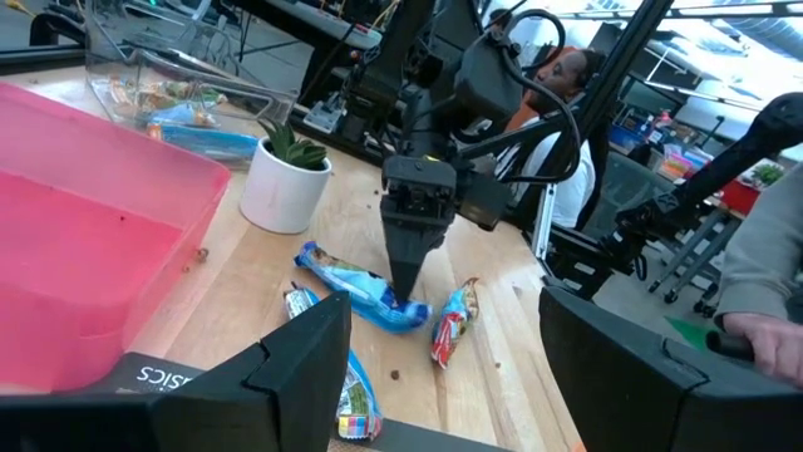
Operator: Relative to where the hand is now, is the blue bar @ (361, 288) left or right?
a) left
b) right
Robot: a
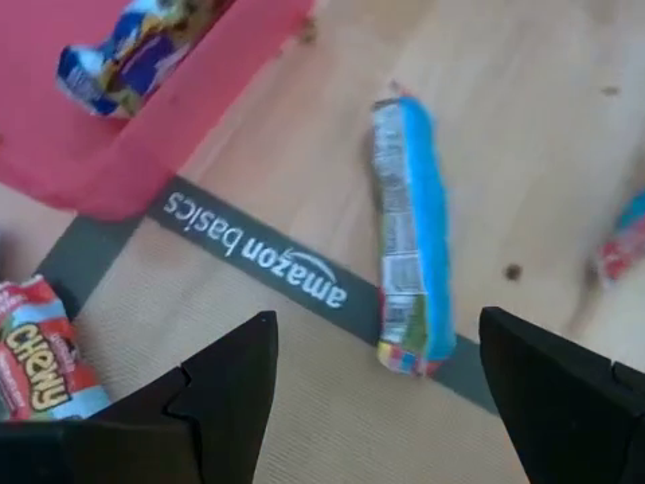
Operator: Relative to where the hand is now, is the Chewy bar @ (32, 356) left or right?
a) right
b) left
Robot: b
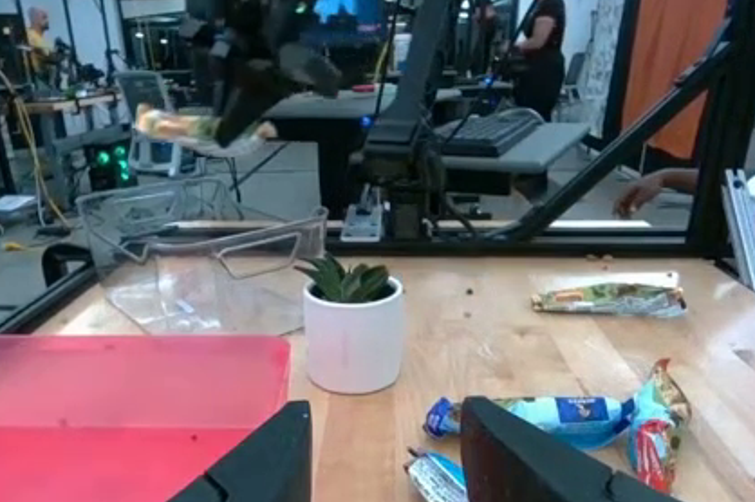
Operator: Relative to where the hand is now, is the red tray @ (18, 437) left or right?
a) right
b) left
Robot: b
